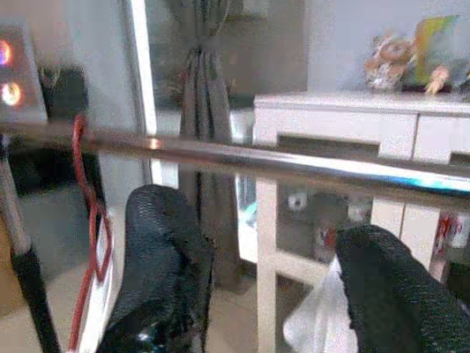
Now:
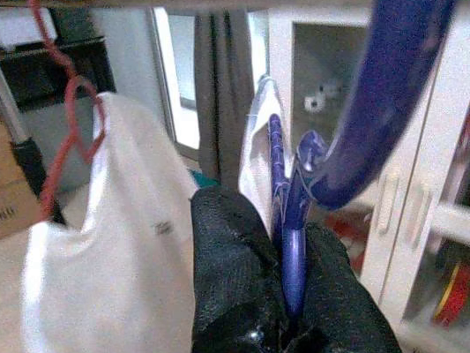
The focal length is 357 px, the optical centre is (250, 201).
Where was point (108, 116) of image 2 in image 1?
[113, 234]
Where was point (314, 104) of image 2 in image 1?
[297, 203]
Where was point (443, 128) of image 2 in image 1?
[420, 229]
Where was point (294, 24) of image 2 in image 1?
[279, 135]
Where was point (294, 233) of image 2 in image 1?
moved
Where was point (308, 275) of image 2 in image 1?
on the gripper
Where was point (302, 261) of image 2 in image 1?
on the gripper
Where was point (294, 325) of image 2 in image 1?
on the gripper
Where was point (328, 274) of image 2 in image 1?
on the gripper
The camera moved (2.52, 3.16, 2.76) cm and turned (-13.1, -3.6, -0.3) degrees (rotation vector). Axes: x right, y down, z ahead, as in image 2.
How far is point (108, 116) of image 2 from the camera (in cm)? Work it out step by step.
Match in image 1: (113, 234)
Lens distortion: small
With the camera's turn undone = (113, 234) rotated by (13.1, 3.6, 0.3) degrees = (138, 151)
Shift in y = 151 − 116 = 35 px
Pixels from centre = 151 − 201 = -50 px
Depth = (focal length × move down − pixels from centre × move ahead) ÷ shift = (357 × 3.16 − (-50) × 2.76) ÷ 35 = (1128.12 − (-138)) ÷ 35 = 1266.12 ÷ 35 = 36.2 cm
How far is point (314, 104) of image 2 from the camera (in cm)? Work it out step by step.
Match in image 1: (297, 203)
Lens distortion: small
With the camera's turn undone = (297, 203) rotated by (13.1, 3.6, 0.3) degrees = (322, 120)
Shift in y = 120 − 104 = 16 px
Pixels from centre = 120 − 201 = -81 px
Depth = (focal length × move down − pixels from centre × move ahead) ÷ shift = (357 × 3.16 − (-81) × 2.76) ÷ 16 = (1128.12 − (-223.56)) ÷ 16 = 1351.68 ÷ 16 = 84.5 cm
